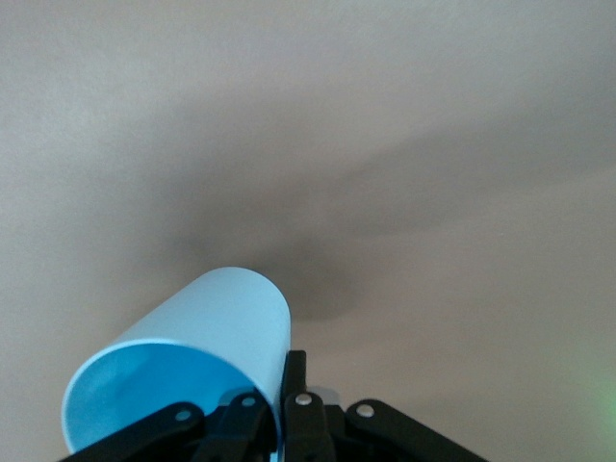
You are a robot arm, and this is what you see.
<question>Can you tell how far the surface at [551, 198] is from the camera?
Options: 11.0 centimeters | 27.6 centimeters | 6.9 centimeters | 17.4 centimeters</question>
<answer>27.6 centimeters</answer>
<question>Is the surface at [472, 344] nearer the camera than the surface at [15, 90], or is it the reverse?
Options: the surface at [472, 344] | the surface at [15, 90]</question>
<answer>the surface at [15, 90]</answer>
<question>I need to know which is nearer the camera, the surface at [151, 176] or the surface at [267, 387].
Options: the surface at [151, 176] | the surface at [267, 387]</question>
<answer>the surface at [267, 387]</answer>
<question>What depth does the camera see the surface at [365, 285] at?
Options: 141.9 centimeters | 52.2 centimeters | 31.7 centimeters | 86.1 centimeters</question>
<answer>31.7 centimeters</answer>
